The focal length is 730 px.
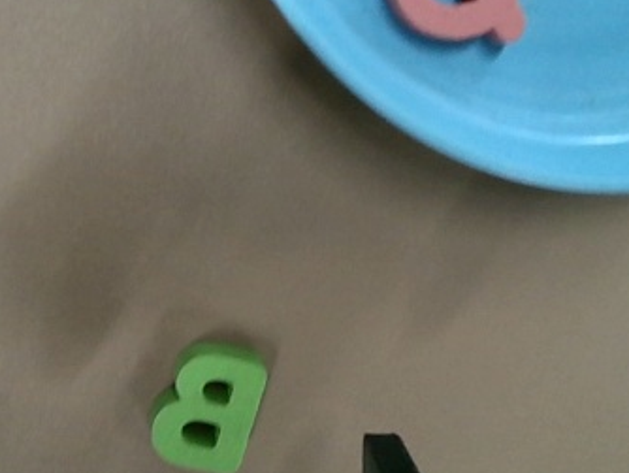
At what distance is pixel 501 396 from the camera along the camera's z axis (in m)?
0.212

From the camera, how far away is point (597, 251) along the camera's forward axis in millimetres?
208

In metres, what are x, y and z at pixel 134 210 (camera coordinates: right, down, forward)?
(-0.044, -0.006, 0.174)

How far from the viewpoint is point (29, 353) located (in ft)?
0.579

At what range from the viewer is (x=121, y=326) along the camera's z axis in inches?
7.11

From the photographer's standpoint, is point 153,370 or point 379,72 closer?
point 379,72

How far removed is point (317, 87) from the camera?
17.8cm

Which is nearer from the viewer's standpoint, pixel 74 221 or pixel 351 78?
pixel 351 78

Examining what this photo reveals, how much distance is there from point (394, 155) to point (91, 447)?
108mm

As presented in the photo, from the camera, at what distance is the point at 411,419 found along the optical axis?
207mm

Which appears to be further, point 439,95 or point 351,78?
point 439,95

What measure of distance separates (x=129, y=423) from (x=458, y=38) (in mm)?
125

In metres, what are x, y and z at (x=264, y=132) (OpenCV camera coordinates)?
(-0.012, -0.025, 0.178)

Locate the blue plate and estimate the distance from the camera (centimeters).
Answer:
(356,16), 16.8 centimeters

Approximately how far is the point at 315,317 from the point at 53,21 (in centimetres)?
9.8

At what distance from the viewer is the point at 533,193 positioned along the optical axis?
0.652 feet

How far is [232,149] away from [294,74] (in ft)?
0.078

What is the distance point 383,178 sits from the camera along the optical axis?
188 millimetres
